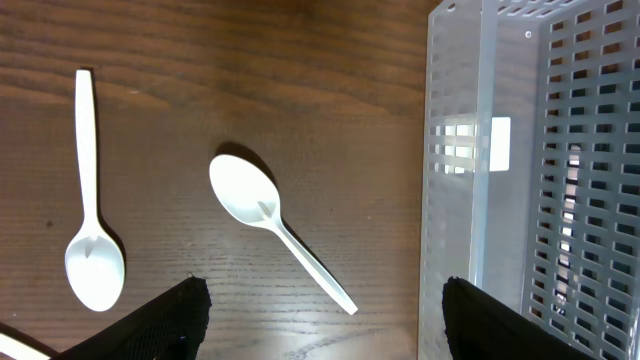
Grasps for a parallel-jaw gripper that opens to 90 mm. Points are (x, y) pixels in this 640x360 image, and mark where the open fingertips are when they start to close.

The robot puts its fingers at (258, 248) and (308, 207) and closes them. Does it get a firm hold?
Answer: No

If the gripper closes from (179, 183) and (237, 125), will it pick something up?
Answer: No

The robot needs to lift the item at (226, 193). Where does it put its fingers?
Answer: [[227, 226], [283, 171]]

